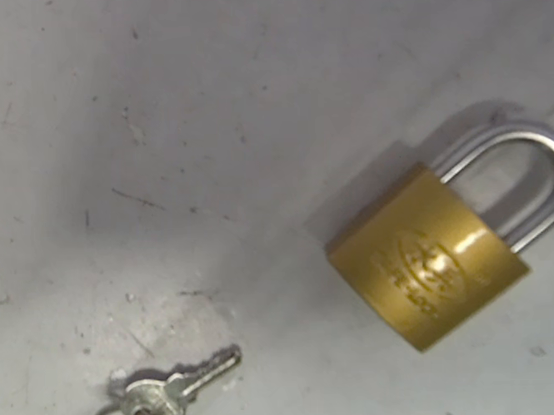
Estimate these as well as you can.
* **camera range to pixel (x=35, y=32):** 11.1 cm
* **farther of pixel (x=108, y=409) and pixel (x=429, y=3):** pixel (x=108, y=409)
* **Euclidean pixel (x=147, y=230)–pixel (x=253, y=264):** 2.4 cm
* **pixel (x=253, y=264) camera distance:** 12.8 cm
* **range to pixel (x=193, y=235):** 12.6 cm
